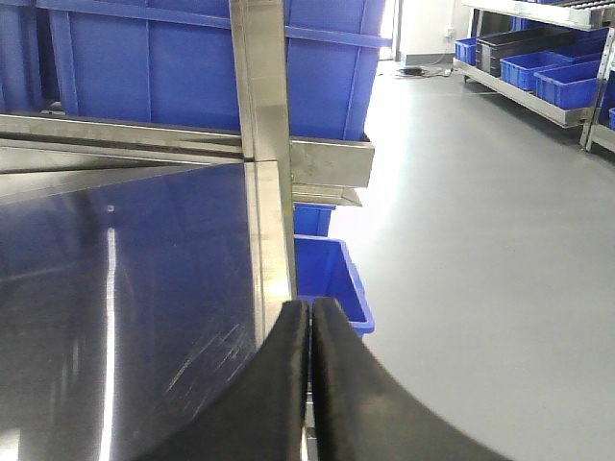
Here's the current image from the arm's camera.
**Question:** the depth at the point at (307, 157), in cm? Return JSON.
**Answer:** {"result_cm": 70}

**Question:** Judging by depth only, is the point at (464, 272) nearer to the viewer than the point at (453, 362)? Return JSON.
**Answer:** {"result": false}

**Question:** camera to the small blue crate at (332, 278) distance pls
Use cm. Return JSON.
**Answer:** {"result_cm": 121}

